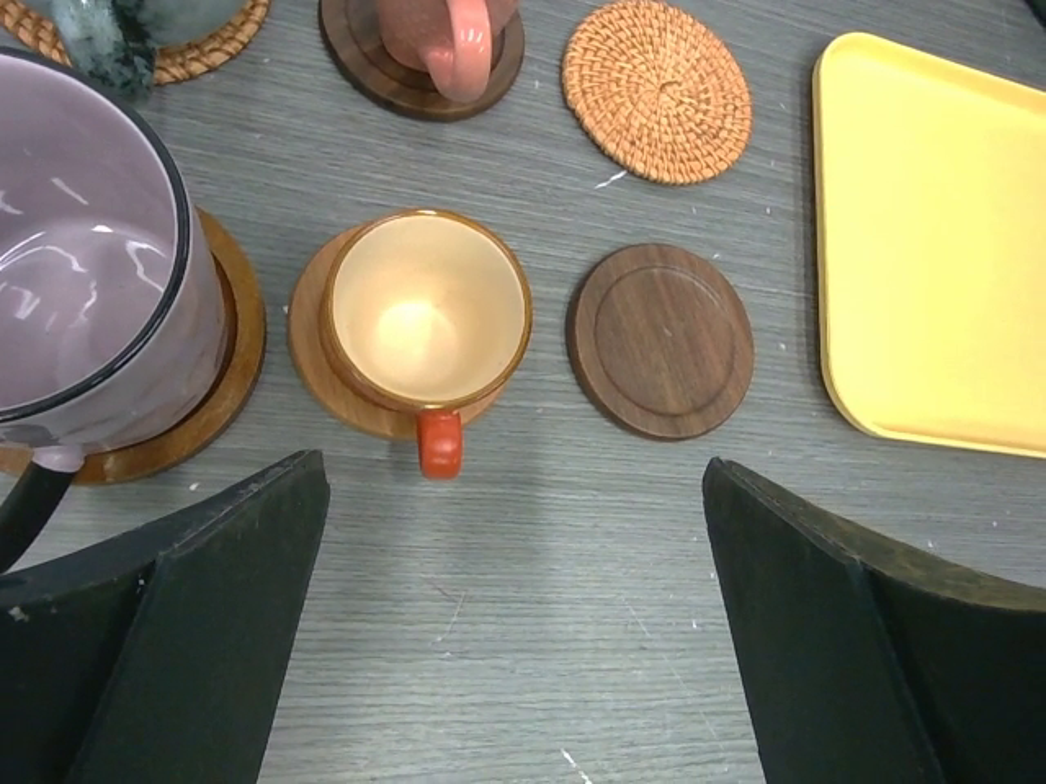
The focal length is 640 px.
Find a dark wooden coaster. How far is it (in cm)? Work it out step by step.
Position in the image: (661, 342)
Edges: (660, 244), (660, 438)
Span in the image = 438 - 244 = 194 px
True span: about 8.8 cm
Distance = focal length * true span / span in the image = 640 * 8.8 / 194 = 29.0 cm
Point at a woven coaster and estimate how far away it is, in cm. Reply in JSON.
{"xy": [657, 89], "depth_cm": 30.7}
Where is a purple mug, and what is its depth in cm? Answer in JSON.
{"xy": [82, 278], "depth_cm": 21.2}
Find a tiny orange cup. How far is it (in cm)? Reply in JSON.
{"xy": [429, 311], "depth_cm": 19.9}
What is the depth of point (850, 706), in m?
0.083
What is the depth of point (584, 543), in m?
0.262
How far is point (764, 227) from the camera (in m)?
0.317
